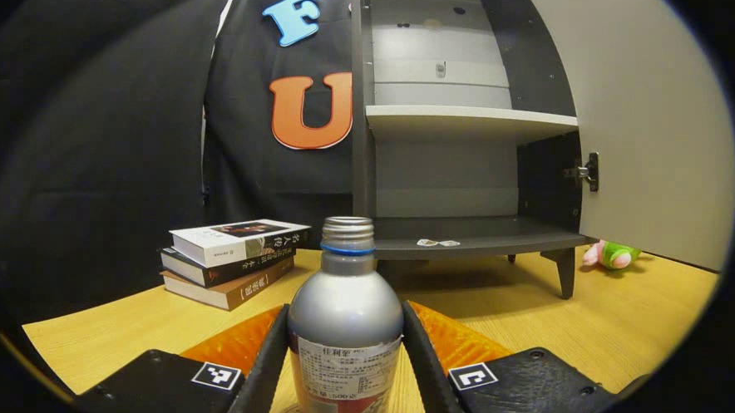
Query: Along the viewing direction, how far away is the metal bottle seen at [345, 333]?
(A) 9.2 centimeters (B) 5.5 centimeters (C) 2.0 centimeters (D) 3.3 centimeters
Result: (A) 9.2 centimeters
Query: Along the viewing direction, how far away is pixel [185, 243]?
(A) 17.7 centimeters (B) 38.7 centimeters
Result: (B) 38.7 centimeters
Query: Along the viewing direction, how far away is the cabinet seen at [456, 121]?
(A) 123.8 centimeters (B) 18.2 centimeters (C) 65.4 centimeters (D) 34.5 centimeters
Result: (D) 34.5 centimeters
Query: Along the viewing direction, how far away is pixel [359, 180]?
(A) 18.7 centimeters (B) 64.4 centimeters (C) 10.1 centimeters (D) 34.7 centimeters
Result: (D) 34.7 centimeters
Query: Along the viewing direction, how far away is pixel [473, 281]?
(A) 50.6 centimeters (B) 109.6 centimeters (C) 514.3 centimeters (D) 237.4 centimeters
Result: (A) 50.6 centimeters
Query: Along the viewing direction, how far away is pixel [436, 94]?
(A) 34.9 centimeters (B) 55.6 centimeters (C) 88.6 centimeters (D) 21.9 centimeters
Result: (B) 55.6 centimeters
